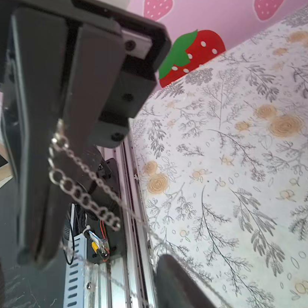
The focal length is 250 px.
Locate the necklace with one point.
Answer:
[67, 185]

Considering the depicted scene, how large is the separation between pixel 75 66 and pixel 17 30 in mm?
25

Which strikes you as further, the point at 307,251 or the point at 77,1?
the point at 307,251

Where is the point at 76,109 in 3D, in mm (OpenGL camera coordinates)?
(-28, 15, -86)

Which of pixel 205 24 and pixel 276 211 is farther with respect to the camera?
pixel 205 24

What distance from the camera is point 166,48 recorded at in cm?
12.7

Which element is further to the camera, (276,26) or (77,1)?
(276,26)

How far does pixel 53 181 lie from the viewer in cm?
7.5

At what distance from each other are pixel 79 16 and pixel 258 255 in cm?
33.1

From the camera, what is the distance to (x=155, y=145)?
532mm

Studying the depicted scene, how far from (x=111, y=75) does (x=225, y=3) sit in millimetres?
607

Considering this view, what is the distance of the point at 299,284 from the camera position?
1.060ft

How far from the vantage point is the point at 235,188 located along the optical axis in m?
0.412

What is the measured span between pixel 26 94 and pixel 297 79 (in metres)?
0.492

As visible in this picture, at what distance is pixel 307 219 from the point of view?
1.169 ft

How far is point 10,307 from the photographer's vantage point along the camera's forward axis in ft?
1.402

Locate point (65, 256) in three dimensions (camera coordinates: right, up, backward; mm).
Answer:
(-158, -170, -443)

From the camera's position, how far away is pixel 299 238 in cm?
34.7
